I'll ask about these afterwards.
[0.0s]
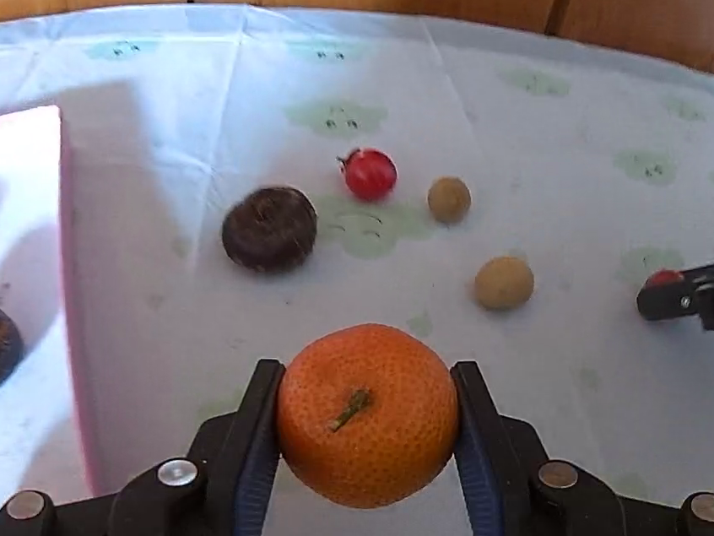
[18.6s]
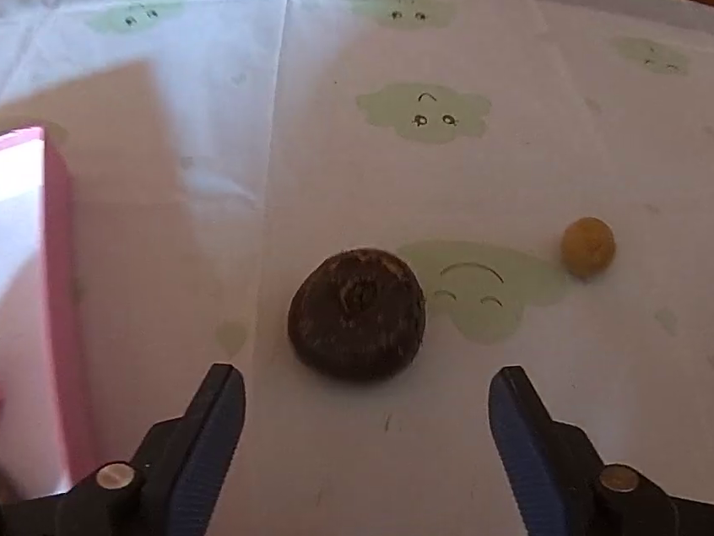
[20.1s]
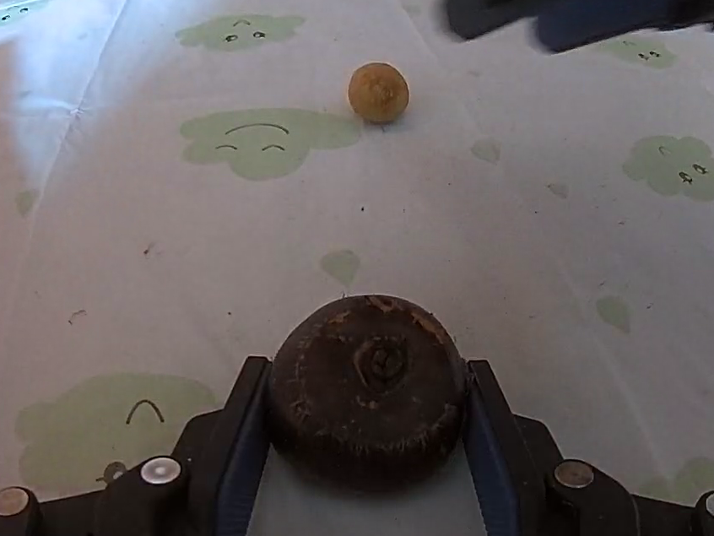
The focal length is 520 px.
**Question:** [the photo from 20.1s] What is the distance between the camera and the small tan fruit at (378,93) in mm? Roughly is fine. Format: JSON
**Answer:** {"estimate_mm": 190}

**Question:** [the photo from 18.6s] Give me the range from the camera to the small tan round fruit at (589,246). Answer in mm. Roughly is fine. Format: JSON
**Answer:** {"estimate_mm": 187}

